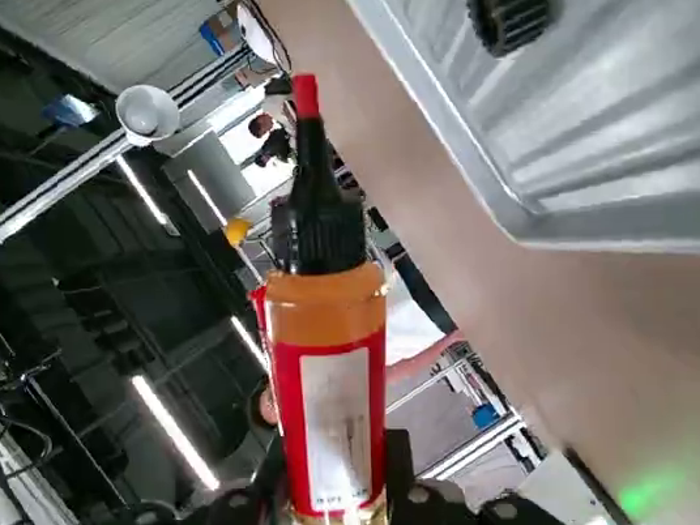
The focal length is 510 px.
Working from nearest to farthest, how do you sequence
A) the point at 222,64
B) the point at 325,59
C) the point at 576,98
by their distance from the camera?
the point at 576,98, the point at 325,59, the point at 222,64

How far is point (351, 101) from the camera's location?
1.767ft

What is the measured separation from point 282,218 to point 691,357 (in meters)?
0.156

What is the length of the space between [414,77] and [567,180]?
10.0 centimetres

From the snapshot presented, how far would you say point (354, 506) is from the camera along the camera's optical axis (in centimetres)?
13.0

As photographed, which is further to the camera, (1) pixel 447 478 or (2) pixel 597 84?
(1) pixel 447 478

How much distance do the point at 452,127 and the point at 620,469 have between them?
14.18 inches

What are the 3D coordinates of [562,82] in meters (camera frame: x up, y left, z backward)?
(0.050, -0.059, -0.138)

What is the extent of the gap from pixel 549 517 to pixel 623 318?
0.455 feet

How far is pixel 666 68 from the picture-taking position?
99mm

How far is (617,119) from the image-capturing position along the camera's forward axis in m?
0.125

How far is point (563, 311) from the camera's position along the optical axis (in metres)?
0.289

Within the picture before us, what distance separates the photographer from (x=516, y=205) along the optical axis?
23.0cm

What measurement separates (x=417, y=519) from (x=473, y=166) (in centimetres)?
17.6

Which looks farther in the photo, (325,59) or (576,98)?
(325,59)

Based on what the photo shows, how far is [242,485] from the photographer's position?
0.390 ft

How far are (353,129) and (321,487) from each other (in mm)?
597

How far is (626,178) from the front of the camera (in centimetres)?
13.6

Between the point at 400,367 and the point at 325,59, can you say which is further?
the point at 400,367

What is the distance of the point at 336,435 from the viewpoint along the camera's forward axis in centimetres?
12.2

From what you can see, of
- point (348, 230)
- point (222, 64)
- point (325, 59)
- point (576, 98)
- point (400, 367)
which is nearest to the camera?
point (348, 230)

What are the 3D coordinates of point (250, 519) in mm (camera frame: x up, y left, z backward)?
(-52, 20, -102)

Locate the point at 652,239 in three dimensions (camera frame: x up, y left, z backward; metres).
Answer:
(0.006, -0.076, -0.122)
